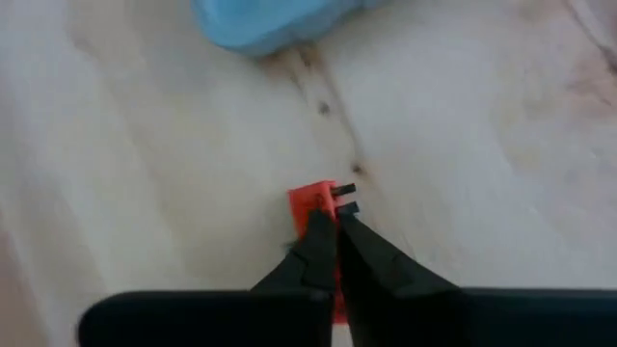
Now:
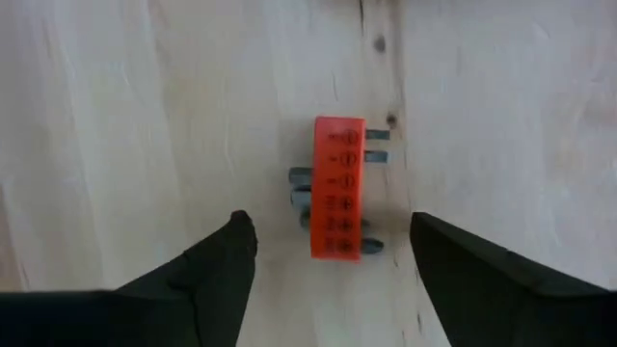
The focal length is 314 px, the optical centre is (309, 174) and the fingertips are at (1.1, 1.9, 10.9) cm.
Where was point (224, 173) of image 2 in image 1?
[223, 260]
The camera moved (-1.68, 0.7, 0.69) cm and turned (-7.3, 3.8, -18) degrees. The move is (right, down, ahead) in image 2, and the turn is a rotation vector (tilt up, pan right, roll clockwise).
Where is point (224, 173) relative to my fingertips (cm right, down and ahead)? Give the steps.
Same point in image 1: (223, 260)
Lens distortion: small
With the camera's turn undone = (223, 260) rotated by (7.3, -3.8, 18) degrees = (186, 187)
Shift in x = 186 - 224 = -38 px
Pixels from centre = 186 - 309 = -123 px
Depth = (focal length * move right - pixels from centre * move ahead) / shift = (314 * (-1.68) - (-123) * 0.69) / (-38) = (-527.52 - (-84.87)) / (-38) = -442.65 / (-38) = 11.6 cm
Right of the camera = (x - centre x) * depth / focal length = (224 - 309) * 11.6 / 314 = -3.1 cm
Down from the camera = (y - centre y) * depth / focal length = (173 - 174) * 11.6 / 314 = 0.0 cm
From the fingertips = (right, down, depth) - fingertips = (-3.1, 0.0, 11.6) - (1.1, 1.9, 10.9) = (-4.2, -1.9, 0.7) cm
Between the fingers? maybe
